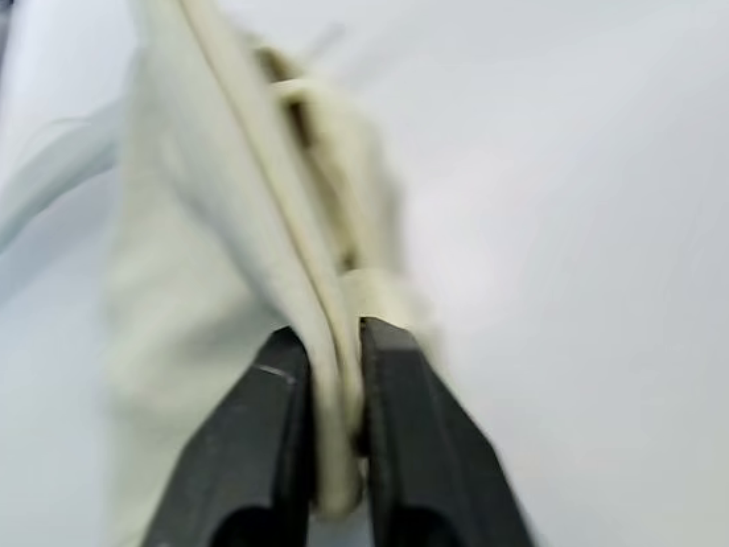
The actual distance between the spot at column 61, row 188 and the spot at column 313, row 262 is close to 294 millimeters.
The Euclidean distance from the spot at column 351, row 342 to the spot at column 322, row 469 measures 23 millimeters.
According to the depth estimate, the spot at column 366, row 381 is 65 millimeters from the camera.
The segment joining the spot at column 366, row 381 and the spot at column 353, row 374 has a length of 9 millimeters.
